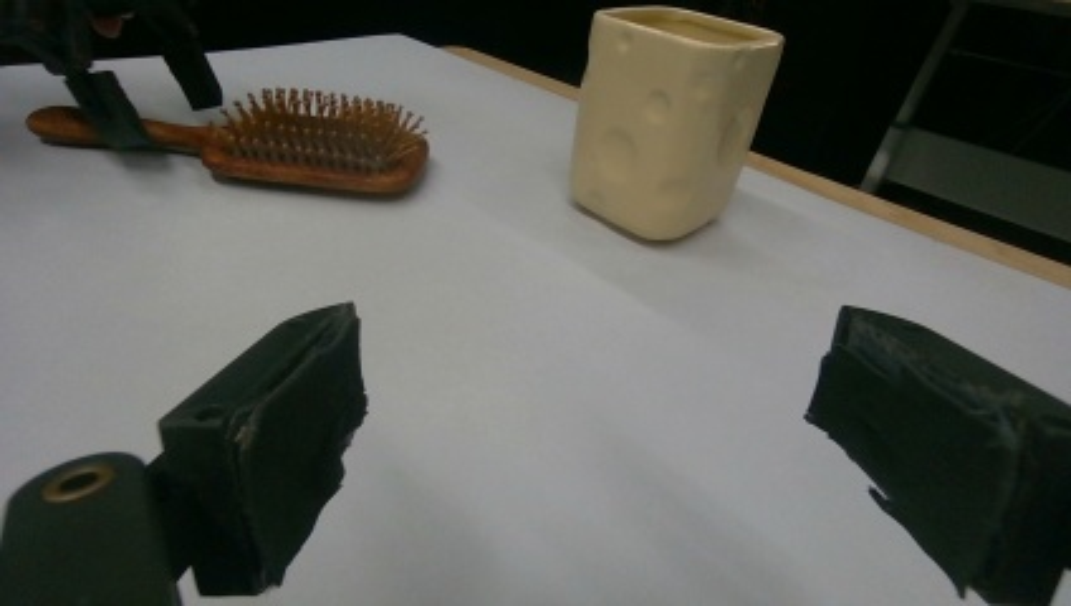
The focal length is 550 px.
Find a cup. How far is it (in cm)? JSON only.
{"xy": [683, 64], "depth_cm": 25.5}
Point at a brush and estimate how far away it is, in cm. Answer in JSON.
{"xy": [317, 140], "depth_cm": 32.6}
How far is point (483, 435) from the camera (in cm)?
19.7
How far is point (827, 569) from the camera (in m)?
0.169
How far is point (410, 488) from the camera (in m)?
0.177
